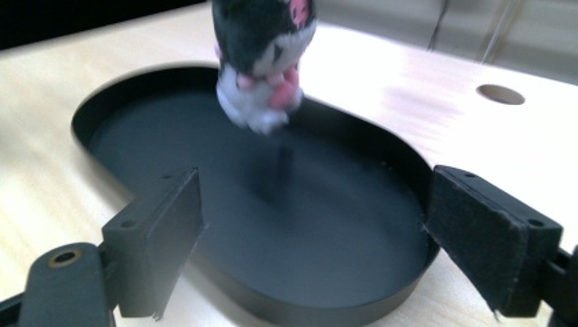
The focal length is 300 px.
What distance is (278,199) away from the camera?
0.21m

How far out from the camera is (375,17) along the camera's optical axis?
133.0 centimetres

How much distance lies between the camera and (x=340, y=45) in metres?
0.50

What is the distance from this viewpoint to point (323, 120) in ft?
0.82

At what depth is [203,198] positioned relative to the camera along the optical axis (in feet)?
0.70

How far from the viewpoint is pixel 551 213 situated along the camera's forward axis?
20.5cm

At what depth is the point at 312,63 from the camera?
440 mm

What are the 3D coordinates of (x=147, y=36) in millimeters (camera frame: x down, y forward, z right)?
(-229, 529, -253)

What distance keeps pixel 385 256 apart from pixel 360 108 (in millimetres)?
190

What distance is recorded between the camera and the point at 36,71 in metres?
0.40

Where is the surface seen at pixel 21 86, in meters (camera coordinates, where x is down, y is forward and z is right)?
(-0.095, 0.364, -0.330)

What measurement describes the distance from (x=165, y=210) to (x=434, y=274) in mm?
157

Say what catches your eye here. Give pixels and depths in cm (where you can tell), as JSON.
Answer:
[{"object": "tray", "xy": [327, 309], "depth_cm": 12.4}, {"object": "plush toy", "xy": [263, 55]}]

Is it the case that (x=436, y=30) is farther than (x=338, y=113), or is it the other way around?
(x=436, y=30)

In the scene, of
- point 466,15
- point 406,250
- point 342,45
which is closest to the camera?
point 406,250

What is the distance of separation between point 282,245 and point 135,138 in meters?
0.18

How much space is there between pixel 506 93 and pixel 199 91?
0.36 metres

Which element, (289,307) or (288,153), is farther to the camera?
(288,153)
